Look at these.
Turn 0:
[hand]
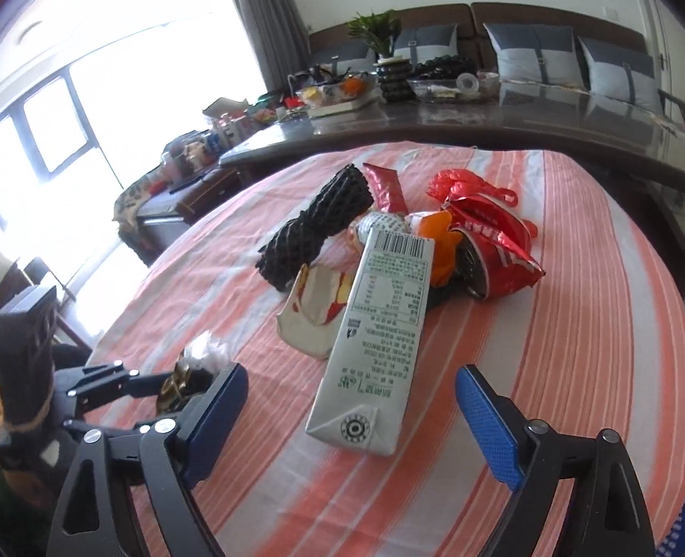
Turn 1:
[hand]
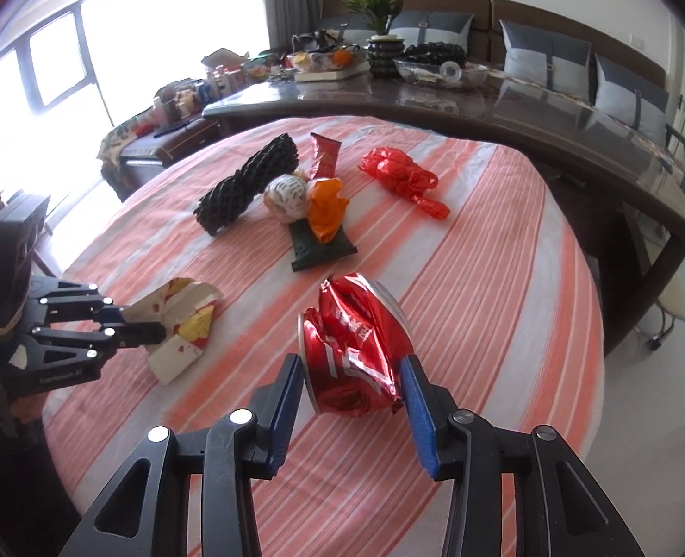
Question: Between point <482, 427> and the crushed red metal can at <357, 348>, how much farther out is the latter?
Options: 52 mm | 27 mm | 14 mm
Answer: 52 mm

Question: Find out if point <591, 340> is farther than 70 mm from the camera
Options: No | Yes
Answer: Yes

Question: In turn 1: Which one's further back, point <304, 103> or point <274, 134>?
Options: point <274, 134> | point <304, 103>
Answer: point <304, 103>

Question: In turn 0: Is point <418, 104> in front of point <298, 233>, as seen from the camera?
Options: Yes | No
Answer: No

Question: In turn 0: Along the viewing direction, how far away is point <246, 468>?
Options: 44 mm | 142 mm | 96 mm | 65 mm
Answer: 142 mm

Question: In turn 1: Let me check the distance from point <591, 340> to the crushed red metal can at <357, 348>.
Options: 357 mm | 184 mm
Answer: 184 mm

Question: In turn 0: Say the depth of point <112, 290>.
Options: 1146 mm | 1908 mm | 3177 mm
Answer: 1908 mm

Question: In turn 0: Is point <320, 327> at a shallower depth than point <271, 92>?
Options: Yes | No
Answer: Yes

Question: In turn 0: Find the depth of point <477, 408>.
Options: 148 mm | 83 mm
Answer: 83 mm

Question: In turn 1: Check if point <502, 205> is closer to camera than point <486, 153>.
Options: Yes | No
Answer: Yes

